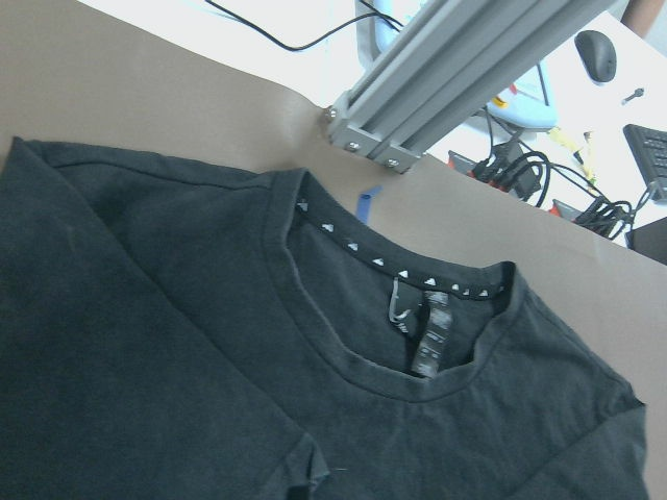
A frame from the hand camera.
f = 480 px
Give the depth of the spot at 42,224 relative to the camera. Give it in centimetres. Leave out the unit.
21.7

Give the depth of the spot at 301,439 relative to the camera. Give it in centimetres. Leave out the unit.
24.8

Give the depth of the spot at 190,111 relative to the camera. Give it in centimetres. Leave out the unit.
28.7

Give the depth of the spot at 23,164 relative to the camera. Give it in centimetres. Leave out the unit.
22.5

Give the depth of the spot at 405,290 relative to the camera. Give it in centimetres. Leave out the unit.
31.9

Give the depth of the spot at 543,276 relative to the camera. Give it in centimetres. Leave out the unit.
40.5

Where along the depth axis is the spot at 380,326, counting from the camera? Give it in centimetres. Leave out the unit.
29.9

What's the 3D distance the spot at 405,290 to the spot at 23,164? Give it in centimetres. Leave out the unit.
22.4

